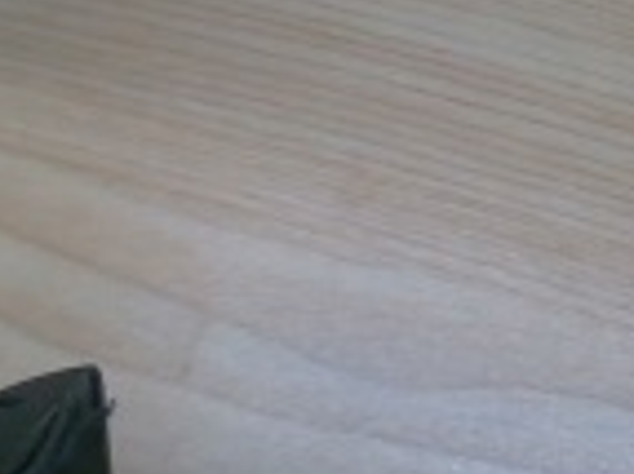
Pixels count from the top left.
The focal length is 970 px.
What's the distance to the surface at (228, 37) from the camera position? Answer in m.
0.162 meters
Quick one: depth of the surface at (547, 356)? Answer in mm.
121 millimeters
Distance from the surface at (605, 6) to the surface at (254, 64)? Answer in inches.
2.3 inches
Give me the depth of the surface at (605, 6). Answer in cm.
16.1 centimeters
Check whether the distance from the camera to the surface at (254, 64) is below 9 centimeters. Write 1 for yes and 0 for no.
0
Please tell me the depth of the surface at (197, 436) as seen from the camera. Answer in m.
0.118 meters
